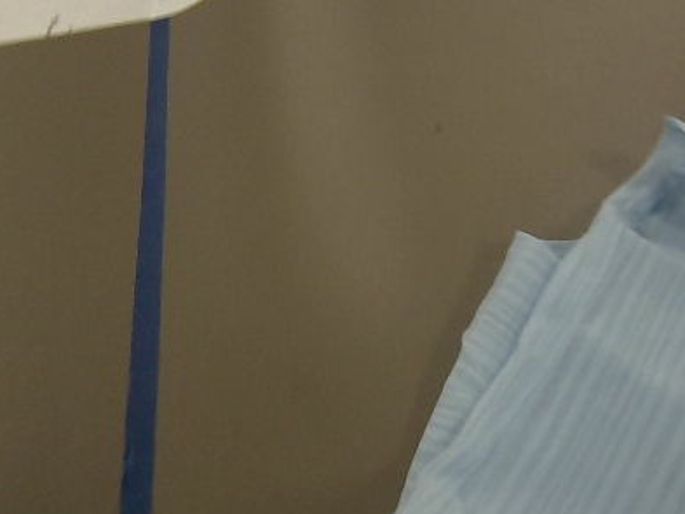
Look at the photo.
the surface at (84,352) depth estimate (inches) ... 11.7
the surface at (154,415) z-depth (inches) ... 10.8
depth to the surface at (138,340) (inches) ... 11.7
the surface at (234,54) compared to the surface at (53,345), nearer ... surface at (53,345)
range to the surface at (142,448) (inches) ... 10.5
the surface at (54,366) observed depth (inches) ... 11.7
